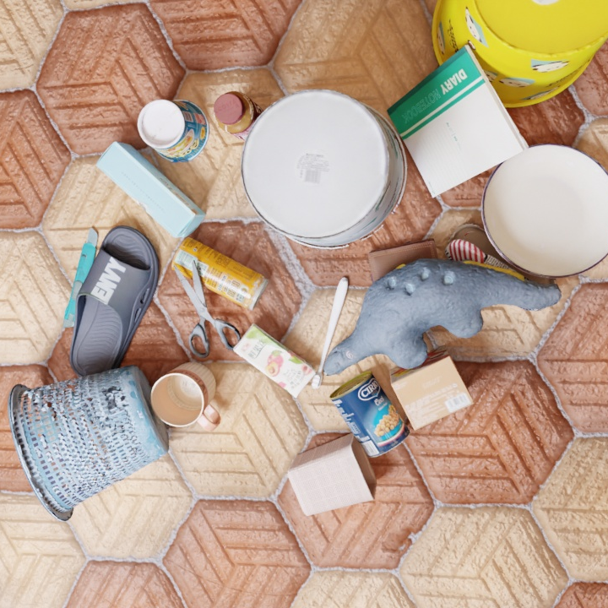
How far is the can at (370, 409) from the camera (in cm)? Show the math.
Opposite edges: (347, 381), (393, 448)
Actual span across the view ≈ 12.3 cm
Span in the image = √((393 − 347)² + (448 − 381)²) = 81 px
Focal length ≈ 770 px
Distance from the camera = focal length × actual span ÷ span in the image = 770 × 12.3 ÷ 81 = 116.9 cm
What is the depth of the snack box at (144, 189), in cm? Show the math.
Opposite edges: (106, 149), (194, 229)
Actual span across the view ≈ 18.6 cm
Span in the image = √((194 − 106)² + (229 − 149)²) = 119 px
Distance from the camera = focal length × actual span ÷ span in the image = 770 × 18.6 ÷ 119 = 120.4 cm
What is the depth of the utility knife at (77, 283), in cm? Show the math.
Opposite edges: (95, 229), (68, 328)
Actual span across the view ≈ 16.9 cm
Span in the image = √((95 − 68)² + (328 − 229)²) = 103 px
Distance from the camera = focal length × actual span ÷ span in the image = 770 × 16.9 ÷ 103 = 126.3 cm
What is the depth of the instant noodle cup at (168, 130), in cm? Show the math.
Opposite edges: (138, 130), (208, 130)
Actual span across the view ≈ 10.6 cm
Span in the image = 208 − 138 = 70 px
Distance from the camera = focal length × actual span ÷ span in the image = 770 × 10.6 ÷ 70 = 116.6 cm
